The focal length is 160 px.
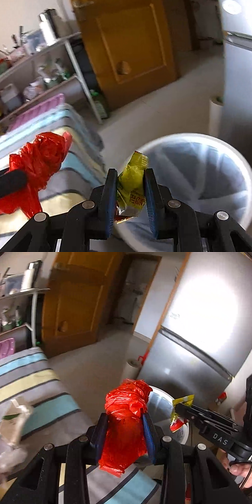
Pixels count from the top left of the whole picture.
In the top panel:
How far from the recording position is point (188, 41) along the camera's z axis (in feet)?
7.510

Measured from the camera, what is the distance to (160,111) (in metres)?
1.220

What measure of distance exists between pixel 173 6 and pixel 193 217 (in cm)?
283.0

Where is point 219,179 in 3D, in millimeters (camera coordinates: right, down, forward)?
(202, 114, 288)

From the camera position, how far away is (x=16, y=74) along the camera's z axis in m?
1.130

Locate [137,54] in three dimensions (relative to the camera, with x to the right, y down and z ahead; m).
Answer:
(0.090, -0.601, 1.239)

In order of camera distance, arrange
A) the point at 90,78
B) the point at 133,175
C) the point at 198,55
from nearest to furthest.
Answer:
the point at 133,175 < the point at 90,78 < the point at 198,55

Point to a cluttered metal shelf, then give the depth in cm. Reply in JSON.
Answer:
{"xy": [26, 82], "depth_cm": 121.0}

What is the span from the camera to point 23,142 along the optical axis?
0.392 meters

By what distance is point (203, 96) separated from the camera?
124.1 cm

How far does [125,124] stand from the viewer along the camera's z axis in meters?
1.200

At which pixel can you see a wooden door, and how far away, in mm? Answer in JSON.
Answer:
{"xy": [130, 38], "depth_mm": 1146}

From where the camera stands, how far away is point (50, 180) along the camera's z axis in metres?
0.252

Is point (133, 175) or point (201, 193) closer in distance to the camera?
point (133, 175)

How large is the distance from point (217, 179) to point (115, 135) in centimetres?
87.8

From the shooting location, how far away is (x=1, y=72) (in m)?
0.809

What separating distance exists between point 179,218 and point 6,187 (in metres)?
0.137

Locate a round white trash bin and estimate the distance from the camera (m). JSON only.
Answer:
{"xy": [246, 168], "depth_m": 0.203}

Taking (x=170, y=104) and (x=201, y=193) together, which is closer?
(x=201, y=193)

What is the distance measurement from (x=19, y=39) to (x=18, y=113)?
641mm
